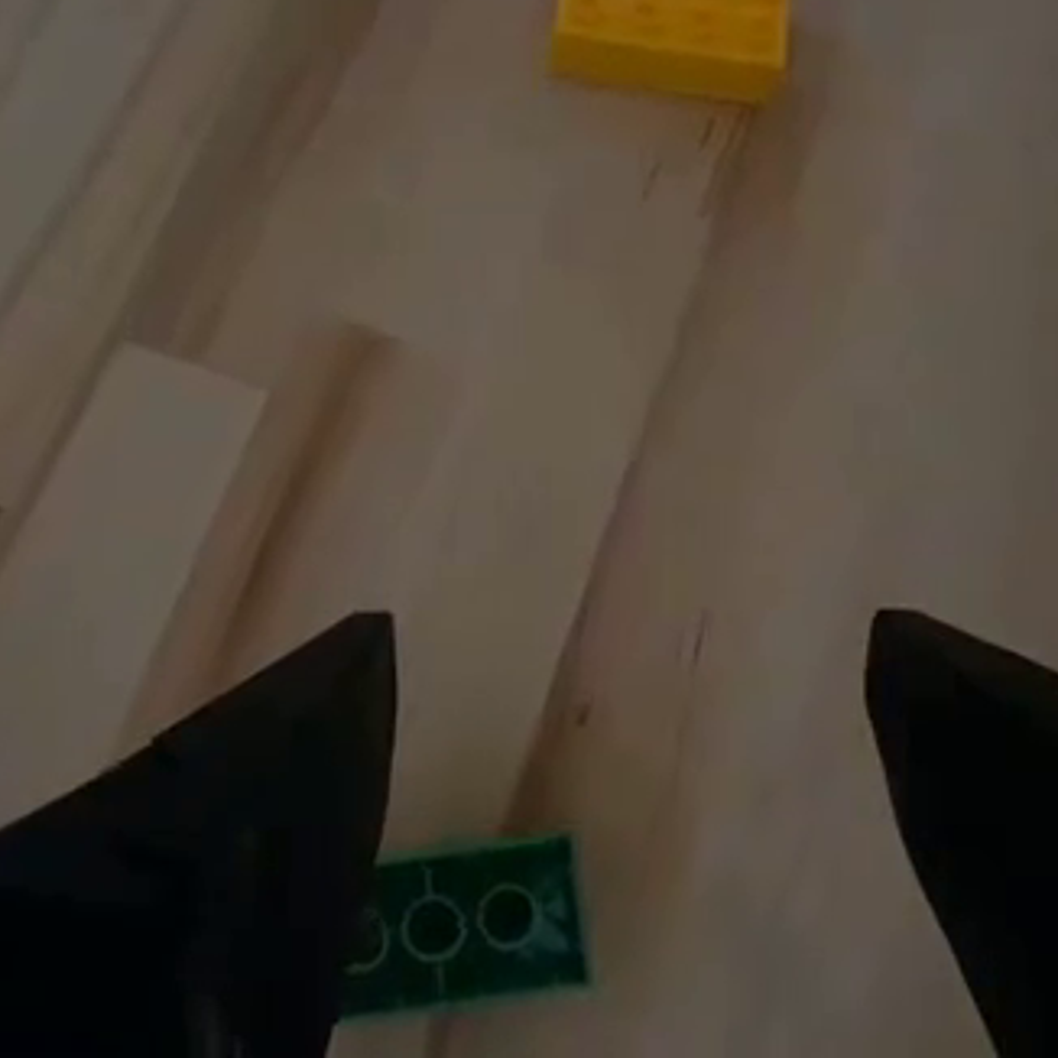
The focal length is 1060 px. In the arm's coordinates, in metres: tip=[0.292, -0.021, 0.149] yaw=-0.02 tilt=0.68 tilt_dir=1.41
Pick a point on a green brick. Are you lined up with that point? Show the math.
Green brick: at (459, 926)
Where the gripper would land if lowered vertically: (523, 764)
Gap right in the image ≈ -0.014 m
Gap up in the image ≈ -0.034 m
Image right, in the arm's axes = (cos(yaw), sin(yaw)) = (cos(-0.02), sin(-0.02)) = (1.000, -0.020)
Image up, in the arm's axes = (-sin(yaw), cos(yaw)) = (0.020, 1.000)
Move = gap right × image right + gap up × image up = -0.014 × (1.000, -0.020) + (-0.034) × (0.020, 1.000) = (-0.015, -0.034) m
New position = tip + move = (0.292, -0.021) + (-0.015, -0.034) = (0.277, -0.055) m
Distance to move = √((-0.015)² + (-0.034)²) = 0.037 m
Lined up (within 0.02 m)? 0.037 ≥ 0.02, so no
